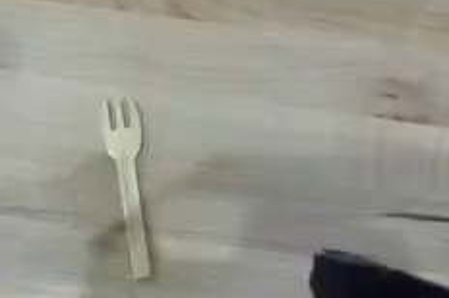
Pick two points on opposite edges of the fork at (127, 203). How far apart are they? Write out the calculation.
Actual size ≈ 11.2 cm
Edges: (121, 97), (132, 276)
Size in pixels = sqrt((132 - 121)^2 + (276 - 97)^2) = 179 px
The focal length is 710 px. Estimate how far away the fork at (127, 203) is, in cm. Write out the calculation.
Depth = focal length * actual size / size in pixels = 710 * 11.2 / 179 = 44.4 cm
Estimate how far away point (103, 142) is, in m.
0.442
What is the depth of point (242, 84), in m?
0.442
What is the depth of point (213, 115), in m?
0.442
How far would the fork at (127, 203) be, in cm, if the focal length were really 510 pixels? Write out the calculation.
Depth = focal length * actual size / size in pixels = 510 * 11.2 / 179 = 31.9 cm
